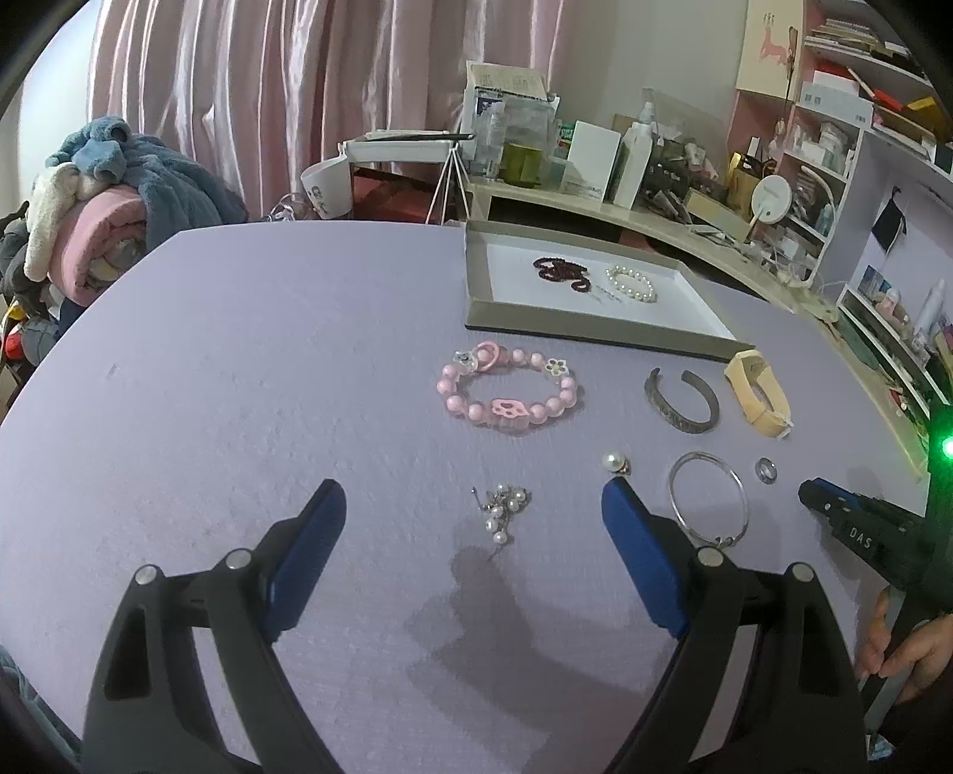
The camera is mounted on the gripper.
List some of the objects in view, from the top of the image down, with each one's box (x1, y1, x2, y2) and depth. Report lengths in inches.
1. white cup: [300, 155, 353, 219], 21.6 in
2. white jewelry tray: [466, 221, 753, 361], 13.0 in
3. white pearl bracelet: [606, 265, 657, 302], 14.6 in
4. pink bead bracelet: [437, 341, 577, 430], 8.3 in
5. beige bracelet: [724, 349, 793, 437], 10.7 in
6. pearl earring: [602, 451, 631, 476], 7.8 in
7. silver ring: [755, 457, 777, 485], 8.3 in
8. pearl earring: [471, 483, 529, 546], 7.0 in

